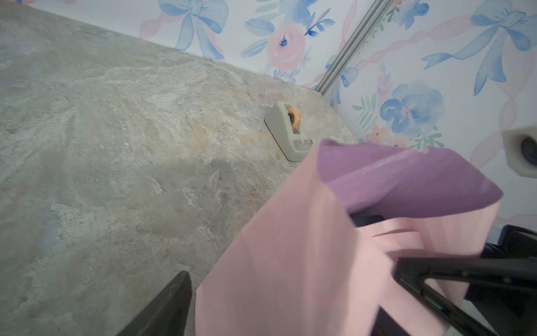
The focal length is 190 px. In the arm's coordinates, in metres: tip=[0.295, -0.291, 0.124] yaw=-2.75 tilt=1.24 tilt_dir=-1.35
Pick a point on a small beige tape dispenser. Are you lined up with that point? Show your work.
Small beige tape dispenser: at (282, 119)
Going straight down, the gripper lands at: (205, 316)
Offset right in the picture: about 0.087 m
Offset up in the picture: about 0.302 m
Picture right, in the arm's axes = (cos(yaw), sin(yaw)) = (cos(-2.75), sin(-2.75)) = (-0.924, -0.382)
Picture up, in the arm's axes = (-sin(yaw), cos(yaw)) = (0.382, -0.924)
Move = offset right * picture right + offset up * picture up = 0.087 * (-0.924, -0.382) + 0.302 * (0.382, -0.924) = (0.035, -0.312) m
Goal = tip + move = (0.295, -0.291) + (0.035, -0.312) = (0.330, -0.603) m
Length of the move = sqrt(0.035^2 + (-0.312)^2) = 0.314 m
Lined up (within 0.02 m)? 0.314 >= 0.02, so no
